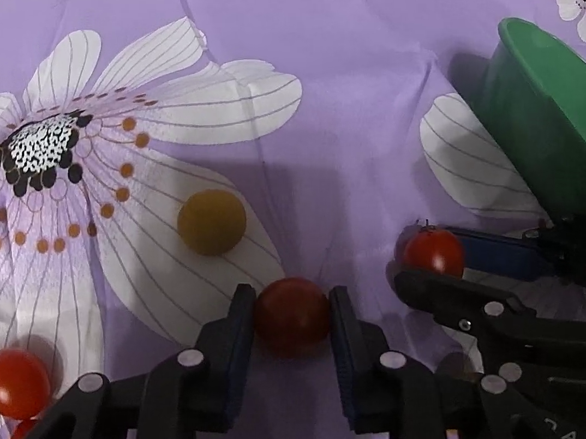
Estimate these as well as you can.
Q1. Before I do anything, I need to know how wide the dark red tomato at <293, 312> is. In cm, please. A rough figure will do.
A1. 3 cm

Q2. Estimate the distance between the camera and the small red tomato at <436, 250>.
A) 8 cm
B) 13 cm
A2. B)

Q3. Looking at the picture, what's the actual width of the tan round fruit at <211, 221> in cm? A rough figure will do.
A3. 3 cm

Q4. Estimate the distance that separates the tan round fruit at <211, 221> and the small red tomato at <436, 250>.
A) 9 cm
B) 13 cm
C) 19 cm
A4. A)

